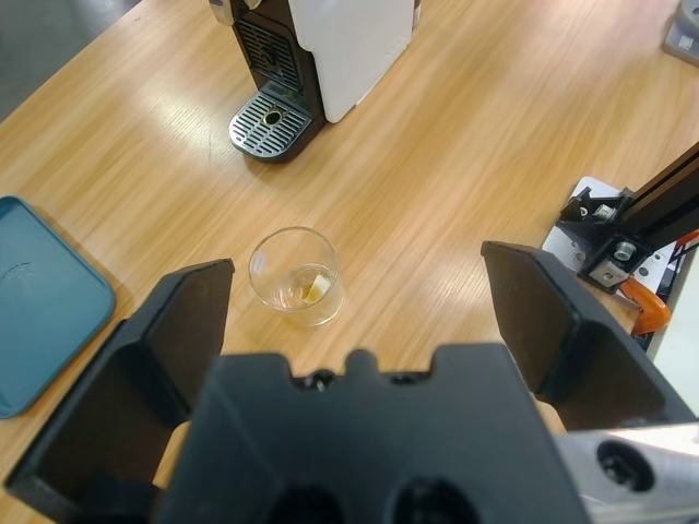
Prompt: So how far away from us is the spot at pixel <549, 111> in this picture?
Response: Close to 38.9 cm.

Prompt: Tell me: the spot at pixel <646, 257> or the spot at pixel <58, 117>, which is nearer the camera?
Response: Should be the spot at pixel <646, 257>.

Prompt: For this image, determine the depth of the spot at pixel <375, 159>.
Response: Depth: 38.2 cm.

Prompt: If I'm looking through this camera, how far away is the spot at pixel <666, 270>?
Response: 31.8 cm or so.

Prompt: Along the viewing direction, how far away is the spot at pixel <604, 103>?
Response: 38.9 cm, roughly.

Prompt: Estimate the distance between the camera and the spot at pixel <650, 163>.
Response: About 36.1 cm.

